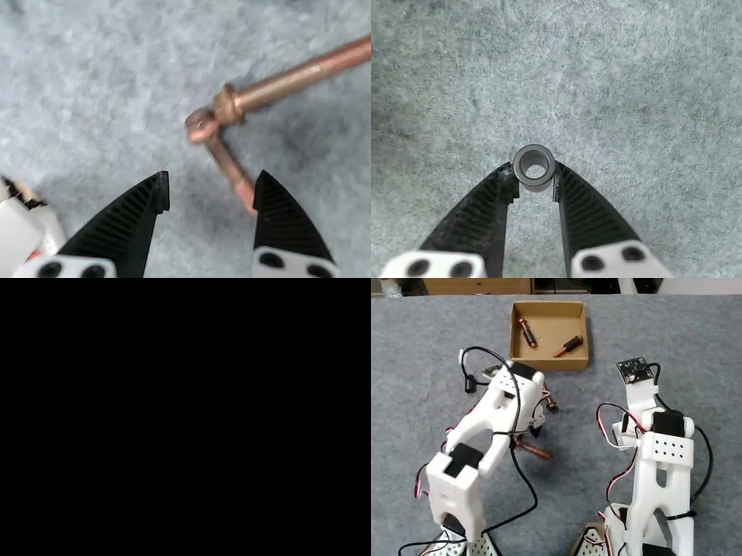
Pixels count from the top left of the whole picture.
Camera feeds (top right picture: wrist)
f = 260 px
In this image, is the surface at x=702, y=184 over 10 cm away from the camera? Write 1 for yes and 0 for no. -> 1
Nearer to camera: the surface at x=679, y=115, or the surface at x=385, y=41? Answer in a sentence. -> In the depth comparison of the surface at x=679, y=115 and the surface at x=385, y=41, the closer one is the surface at x=385, y=41.
How distant is the surface at x=679, y=115 from the surface at x=391, y=118? No need to be exact. Answer in a sentence. -> The real-world distance between the surface at x=391, y=118 and the surface at x=679, y=115 is approximately 21 cm.
Let me know the depth of the surface at x=478, y=80. No need to be exact. Answer in a sentence. -> Looking through the camera, the surface at x=478, y=80 is about 19 cm away.
